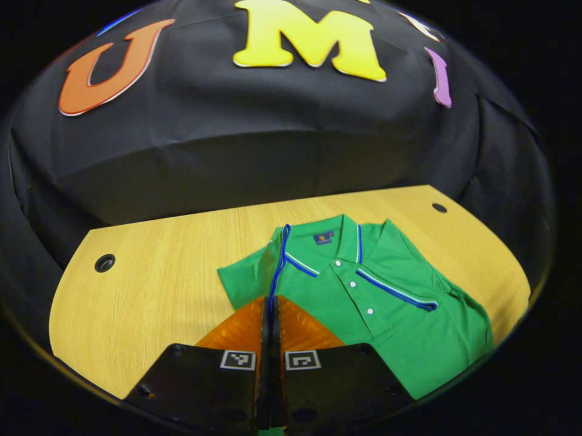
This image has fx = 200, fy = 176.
Question: Which of the spot at pixel (242,318) and the spot at pixel (265,97) is at the greater distance from the camera? Tell me briefly.
Answer: It's the spot at pixel (265,97).

Question: Which of the spot at pixel (179,194) and the spot at pixel (405,307) is at the greater distance from the camera? Tell me briefly.
Answer: It's the spot at pixel (179,194).

Question: Which of the spot at pixel (351,246) and the spot at pixel (393,327) is at the greater distance from the camera? Tell me briefly.
Answer: It's the spot at pixel (351,246).

Question: The spot at pixel (147,329) closer than 11 cm to the lens? Return a boolean.
Answer: False

Question: The spot at pixel (393,327) is how far from the spot at pixel (351,246)? Tell me briefly.
Answer: roughly 16.5 cm

Question: What distance separates the spot at pixel (242,318) from the spot at pixel (179,194)? Tell me briefly.
Answer: Close to 34.0 cm.

